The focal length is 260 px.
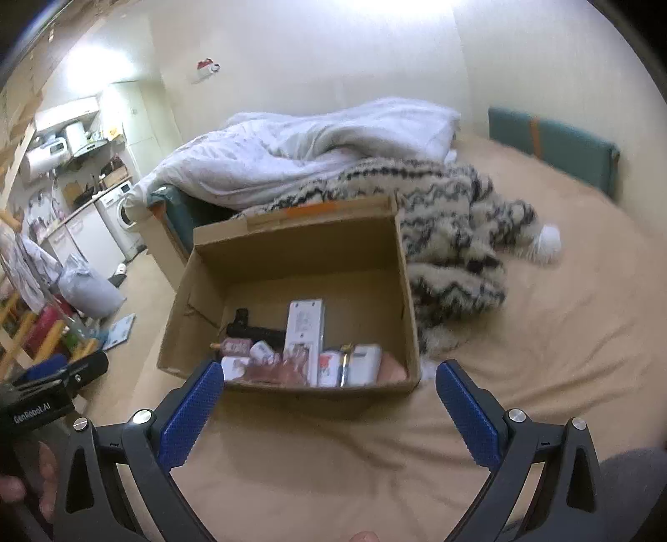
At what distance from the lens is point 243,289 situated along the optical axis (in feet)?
1.322

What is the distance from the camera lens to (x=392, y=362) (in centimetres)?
27.2

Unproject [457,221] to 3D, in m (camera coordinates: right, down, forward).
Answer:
(0.201, -0.109, 0.365)

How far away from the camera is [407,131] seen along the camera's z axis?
722mm

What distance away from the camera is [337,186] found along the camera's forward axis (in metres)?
0.506

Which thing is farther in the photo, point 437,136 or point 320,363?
point 437,136

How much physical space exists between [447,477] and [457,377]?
0.583 feet

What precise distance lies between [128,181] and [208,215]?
2759 millimetres

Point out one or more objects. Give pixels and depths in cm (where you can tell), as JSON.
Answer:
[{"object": "pink bottle", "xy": [236, 345], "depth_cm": 32.1}, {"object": "white remote", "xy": [305, 329], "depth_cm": 31.8}, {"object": "teal cushion", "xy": [555, 142]}, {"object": "white duvet", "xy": [313, 146], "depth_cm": 71.5}, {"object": "open cardboard box", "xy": [292, 254], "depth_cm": 34.7}, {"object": "black-and-cream fuzzy blanket", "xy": [455, 234], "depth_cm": 32.0}]

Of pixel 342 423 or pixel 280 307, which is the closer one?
pixel 342 423

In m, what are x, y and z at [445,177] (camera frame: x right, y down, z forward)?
(0.231, -0.228, 0.452)

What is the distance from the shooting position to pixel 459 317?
301 mm

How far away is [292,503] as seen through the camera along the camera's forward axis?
186mm

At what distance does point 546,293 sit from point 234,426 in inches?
18.77

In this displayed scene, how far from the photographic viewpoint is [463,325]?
299mm

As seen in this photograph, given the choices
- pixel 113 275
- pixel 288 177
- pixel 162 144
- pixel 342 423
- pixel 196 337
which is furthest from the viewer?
pixel 162 144

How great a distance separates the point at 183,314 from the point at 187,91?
73.22 inches

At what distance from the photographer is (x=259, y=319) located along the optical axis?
365 millimetres
